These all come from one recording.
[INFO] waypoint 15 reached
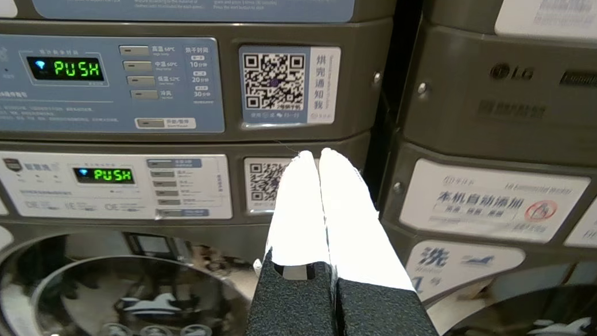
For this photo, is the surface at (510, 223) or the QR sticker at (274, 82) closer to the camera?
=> The QR sticker at (274, 82).
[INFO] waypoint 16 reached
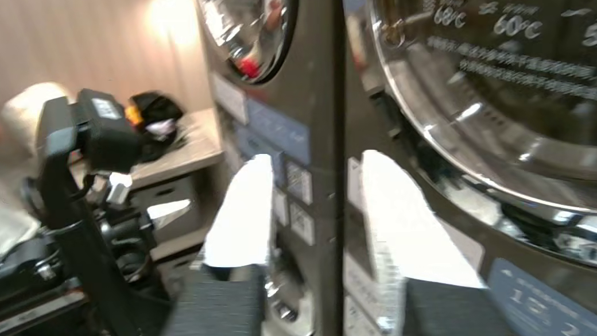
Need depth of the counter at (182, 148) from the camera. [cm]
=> 156 centimetres.
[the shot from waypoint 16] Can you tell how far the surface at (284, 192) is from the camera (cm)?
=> 98 centimetres.
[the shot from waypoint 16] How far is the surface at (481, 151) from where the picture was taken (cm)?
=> 46 centimetres.
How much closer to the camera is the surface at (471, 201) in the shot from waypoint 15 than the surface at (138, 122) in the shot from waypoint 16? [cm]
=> 103 centimetres.
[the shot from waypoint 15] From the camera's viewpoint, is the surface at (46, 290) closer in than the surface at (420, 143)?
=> No.
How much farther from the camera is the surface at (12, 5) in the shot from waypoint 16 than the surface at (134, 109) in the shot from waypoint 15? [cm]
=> 106 centimetres.
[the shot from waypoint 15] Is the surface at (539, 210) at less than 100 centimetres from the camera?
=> Yes.
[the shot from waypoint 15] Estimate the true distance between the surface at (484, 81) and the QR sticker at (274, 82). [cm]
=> 20 centimetres.
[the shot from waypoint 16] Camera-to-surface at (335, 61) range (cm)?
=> 69 centimetres.
